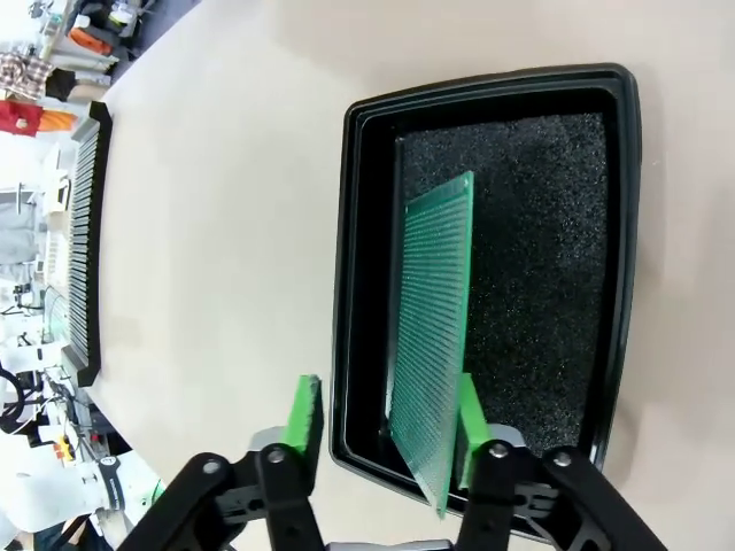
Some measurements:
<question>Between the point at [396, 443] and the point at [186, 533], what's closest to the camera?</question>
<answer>Looks like the point at [186, 533].</answer>
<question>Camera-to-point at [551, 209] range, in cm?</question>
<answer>Looks like 15.8 cm.</answer>
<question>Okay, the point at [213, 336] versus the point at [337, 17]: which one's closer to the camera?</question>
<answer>It looks like the point at [337, 17] is nearer.</answer>
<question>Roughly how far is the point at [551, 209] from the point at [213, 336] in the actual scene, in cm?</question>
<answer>The distance is about 29.0 cm.</answer>
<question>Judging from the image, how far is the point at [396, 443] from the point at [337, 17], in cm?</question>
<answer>Best guess: 27.1 cm.</answer>
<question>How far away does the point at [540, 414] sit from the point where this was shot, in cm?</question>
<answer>Roughly 16.1 cm.</answer>
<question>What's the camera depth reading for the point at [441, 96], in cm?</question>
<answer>Around 16.6 cm.</answer>
